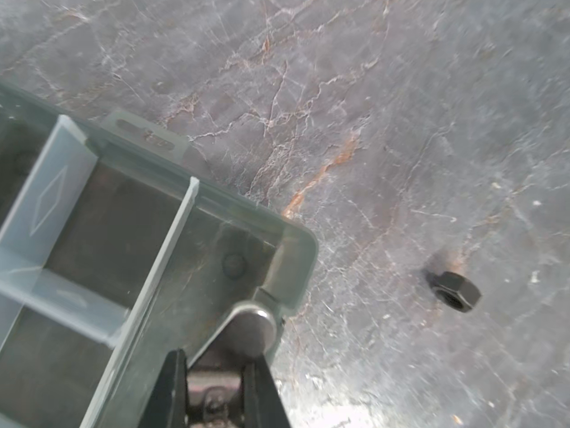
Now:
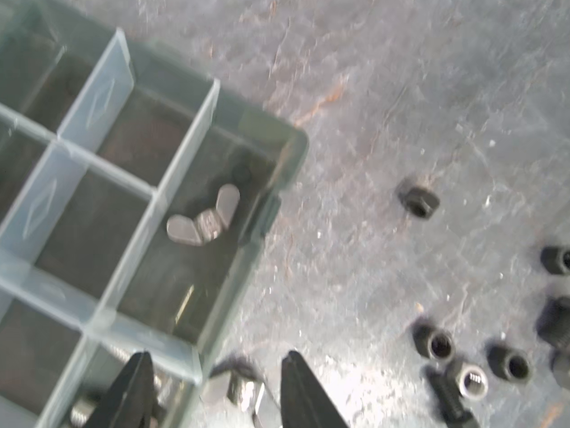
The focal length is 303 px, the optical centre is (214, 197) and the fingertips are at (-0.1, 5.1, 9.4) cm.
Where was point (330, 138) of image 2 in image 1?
[341, 210]
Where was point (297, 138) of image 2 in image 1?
[304, 237]
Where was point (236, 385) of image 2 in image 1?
out of view
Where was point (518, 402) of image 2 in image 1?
out of view
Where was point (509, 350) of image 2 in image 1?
out of view
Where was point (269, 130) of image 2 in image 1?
[267, 225]
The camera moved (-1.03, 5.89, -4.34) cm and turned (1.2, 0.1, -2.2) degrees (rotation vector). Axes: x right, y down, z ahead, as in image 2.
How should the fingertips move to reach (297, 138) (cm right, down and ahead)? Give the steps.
Match in image 1: (304, 237)
Lens distortion: small
Without the rotation = (304, 237) rotated by (-1.2, -0.1, 2.2) degrees = (302, 247)
Parallax in y = 247 - 138 = 109 px
Pixels from centre = 247 - 197 = 50 px
Depth = (focal length × move down - pixels from centre × move ahead) / parallax = (303 × 5.89 - 50 × (-4.34)) / 109 = (1784.67 - (-217)) / 109 = 2001.67 / 109 = 18.4 cm
Right of the camera ≈ 5.0 cm
Down from the camera ≈ -3.3 cm
Offset = (right, down, depth) - fingertips = (5.0, -3.3, 18.4) - (-0.1, 5.1, 9.4) = (5.1, -8.4, 9.0) cm
Is that point where the fingertips would close? no
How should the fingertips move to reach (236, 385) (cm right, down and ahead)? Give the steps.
Match in image 1: out of view, so can't triangulate
Estimated depth ≈ 19.1 cm
Right of the camera ≈ 1.4 cm
Down from the camera ≈ 11.1 cm
Offset = (right, down, depth) - fingertips = (1.4, 11.1, 19.1) - (-0.1, 5.1, 9.4) = (1.5, 6.0, 9.7) cm
Is that point where the fingertips would close? no
